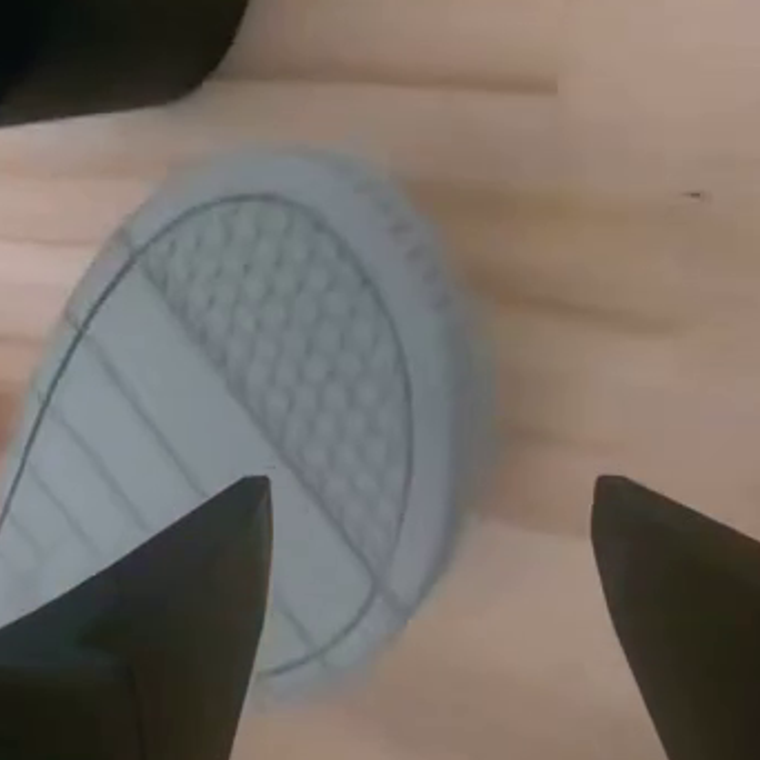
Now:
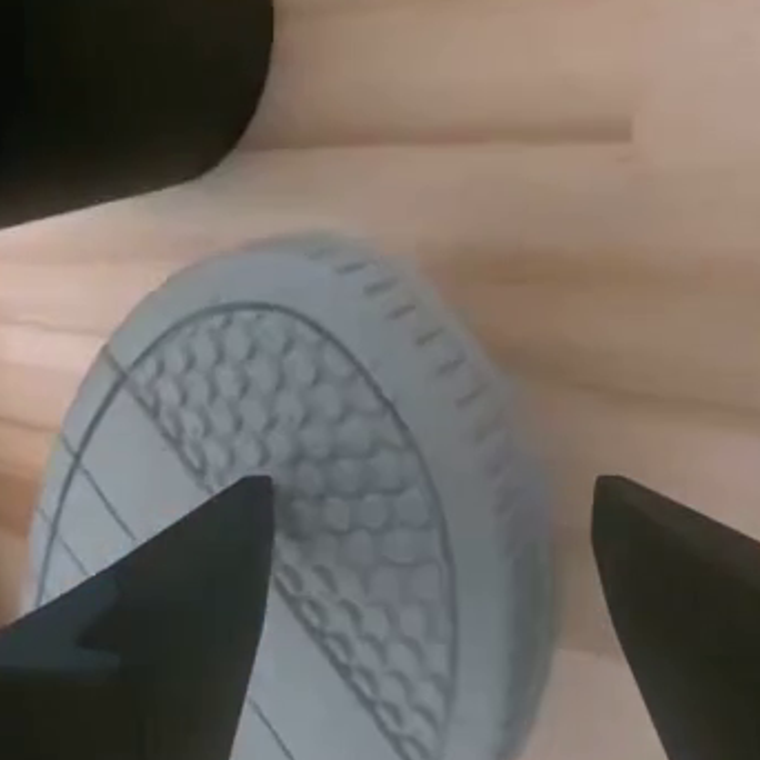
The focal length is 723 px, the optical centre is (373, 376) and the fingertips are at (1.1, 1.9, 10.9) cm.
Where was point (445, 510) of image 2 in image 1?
[407, 363]
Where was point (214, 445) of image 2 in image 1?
[216, 315]
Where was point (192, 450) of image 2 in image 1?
[195, 319]
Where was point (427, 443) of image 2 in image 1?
[396, 309]
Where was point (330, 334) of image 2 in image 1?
[323, 221]
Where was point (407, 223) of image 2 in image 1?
[364, 153]
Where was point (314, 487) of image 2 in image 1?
[300, 346]
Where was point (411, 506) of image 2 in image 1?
[380, 359]
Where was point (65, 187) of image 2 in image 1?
[74, 96]
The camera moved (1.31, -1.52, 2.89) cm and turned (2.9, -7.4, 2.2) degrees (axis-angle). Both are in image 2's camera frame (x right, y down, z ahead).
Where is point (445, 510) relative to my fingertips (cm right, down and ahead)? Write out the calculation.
Match in image 1: (407, 363)
Lens distortion: small
Corrected for the turn = (407, 363) rotated by (-2.9, 7.4, -2.2) degrees = (502, 397)
Shift in y = 397 - 510 = -113 px
Pixels from centre = 397 - 376 = 21 px
Depth = (focal length × move down - pixels from centre × move ahead) / shift = (723 × (-1.52) - 21 × 2.89) / (-113) = (-1098.96 - 60.69) / (-113) = -1159.65 / (-113) = 10.3 cm
Right of the camera = (x - centre x) × depth / focal length = (445 - 373) × 10.3 / 723 = 1.0 cm
Down from the camera = (y - centre y) × depth / focal length = (510 - 376) × 10.3 / 723 = 1.9 cm
From the fingertips = (right, down, depth) - fingertips = (1.0, 1.9, 10.3) - (1.1, 1.9, 10.9) = (-0.1, 0.0, -0.6) cm
Would the fingertips close on that exact spot? yes
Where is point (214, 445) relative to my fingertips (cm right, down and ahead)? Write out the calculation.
Match in image 1: (216, 315)
Lens distortion: small
Corrected for the turn = (216, 315) rotated by (-2.9, 7.4, -2.2) degrees = (310, 357)
Shift in x = 310 - 214 = 96 px
Pixels from centre = 310 - 373 = -63 px
Depth = (focal length × move right - pixels from centre × move ahead) / shift = (723 × 1.31 - (-63) × 2.89) / 96 = (947.13 - (-182.07)) / 96 = 1129.2 / 96 = 11.8 cm
Right of the camera = (x - centre x) × depth / focal length = (214 - 373) × 11.8 / 723 = -2.6 cm
Down from the camera = (y - centre y) × depth / focal length = (445 - 376) × 11.8 / 723 = 1.1 cm
From the fingertips = (right, down, depth) - fingertips = (-2.6, 1.1, 11.8) - (1.1, 1.9, 10.9) = (-3.7, -0.8, 0.9) cm
Would the fingertips close on that exact spot? maybe
